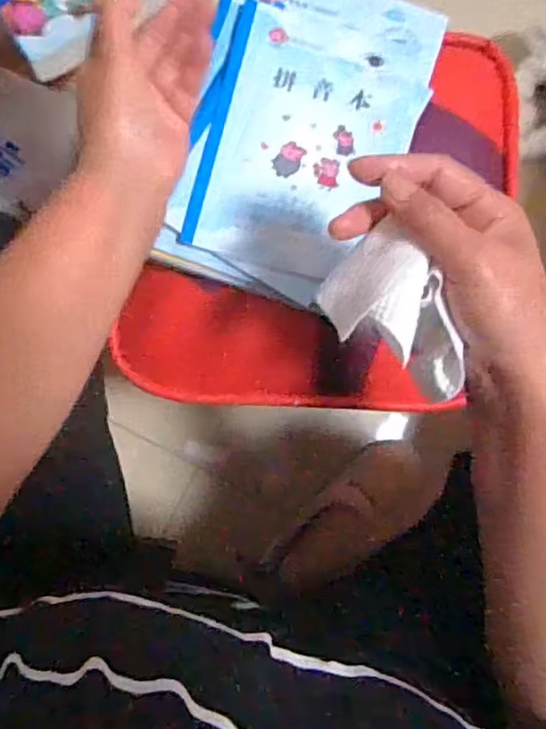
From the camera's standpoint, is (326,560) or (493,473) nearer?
(493,473)

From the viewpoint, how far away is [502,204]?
1.062 ft

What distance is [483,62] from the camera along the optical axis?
57.2 centimetres

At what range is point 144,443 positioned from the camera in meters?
0.84

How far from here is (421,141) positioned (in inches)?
23.34

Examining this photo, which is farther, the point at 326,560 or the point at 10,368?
the point at 326,560

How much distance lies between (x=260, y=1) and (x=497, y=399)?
36.1 cm

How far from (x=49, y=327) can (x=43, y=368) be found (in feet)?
0.07

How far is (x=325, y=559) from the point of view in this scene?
765mm

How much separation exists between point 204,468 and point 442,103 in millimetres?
520

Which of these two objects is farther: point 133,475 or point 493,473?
point 133,475

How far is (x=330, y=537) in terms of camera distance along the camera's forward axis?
77.2cm

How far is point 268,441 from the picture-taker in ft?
2.75

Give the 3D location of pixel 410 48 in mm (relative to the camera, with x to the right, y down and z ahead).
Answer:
(108, -249, 500)

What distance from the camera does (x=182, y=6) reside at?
38.9 centimetres

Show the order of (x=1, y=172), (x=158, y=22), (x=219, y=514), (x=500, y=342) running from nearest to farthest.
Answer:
1. (x=500, y=342)
2. (x=158, y=22)
3. (x=1, y=172)
4. (x=219, y=514)

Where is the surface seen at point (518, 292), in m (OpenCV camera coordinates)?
(0.117, -0.035, 0.310)

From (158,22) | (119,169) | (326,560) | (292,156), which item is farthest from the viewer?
(326,560)

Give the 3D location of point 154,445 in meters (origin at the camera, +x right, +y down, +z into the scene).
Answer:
(-0.158, 0.107, 0.844)

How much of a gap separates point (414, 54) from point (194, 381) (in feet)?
1.03

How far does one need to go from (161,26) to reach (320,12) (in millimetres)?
166

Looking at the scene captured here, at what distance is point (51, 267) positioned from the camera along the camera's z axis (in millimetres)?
330

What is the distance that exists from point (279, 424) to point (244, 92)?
456 millimetres
